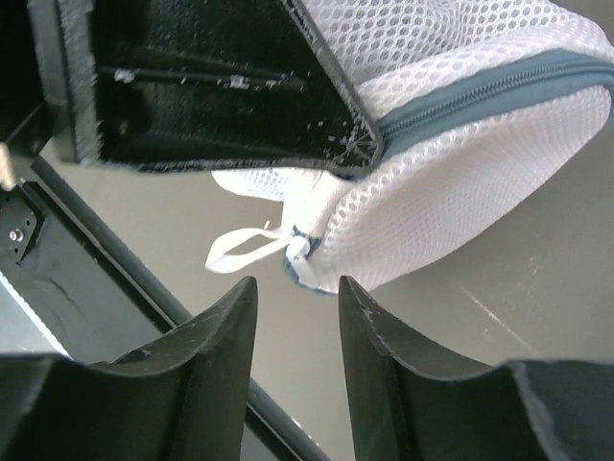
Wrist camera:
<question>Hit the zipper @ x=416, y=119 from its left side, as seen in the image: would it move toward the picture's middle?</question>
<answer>no</answer>
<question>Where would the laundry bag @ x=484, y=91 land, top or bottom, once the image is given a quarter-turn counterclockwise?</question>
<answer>top</answer>
